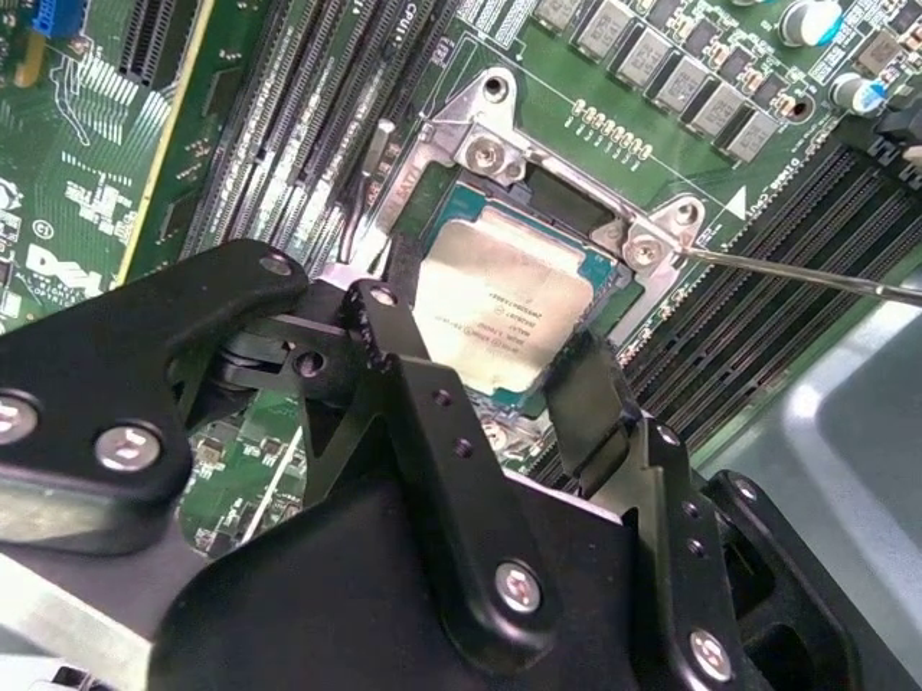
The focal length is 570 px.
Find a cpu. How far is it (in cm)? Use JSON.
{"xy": [504, 304], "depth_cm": 14.4}
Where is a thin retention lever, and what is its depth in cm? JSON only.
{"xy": [807, 274], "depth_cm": 14.6}
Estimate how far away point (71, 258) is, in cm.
15.1
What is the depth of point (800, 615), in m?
0.09
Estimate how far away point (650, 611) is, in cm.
7.2
